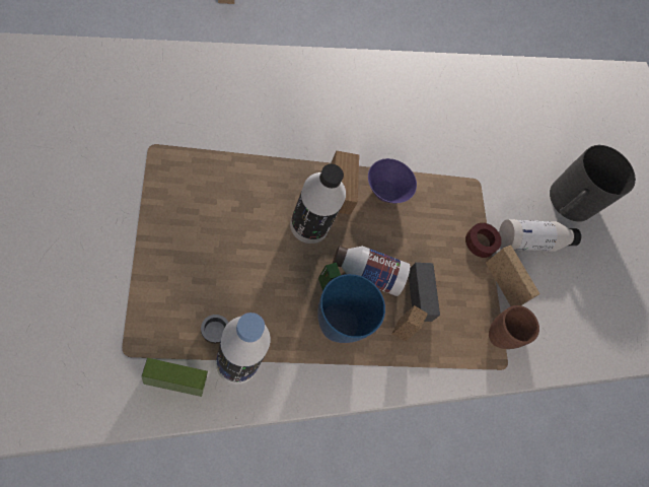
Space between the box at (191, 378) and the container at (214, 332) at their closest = 4.6 cm
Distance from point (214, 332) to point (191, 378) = 9.1 cm
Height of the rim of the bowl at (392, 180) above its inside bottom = 3.5 cm
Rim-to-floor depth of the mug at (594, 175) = 10.0 cm
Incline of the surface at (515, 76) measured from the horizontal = 0°
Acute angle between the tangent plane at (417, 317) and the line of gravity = 89°
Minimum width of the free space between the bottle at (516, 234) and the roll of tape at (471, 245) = 0.8 cm
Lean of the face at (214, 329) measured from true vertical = 90°
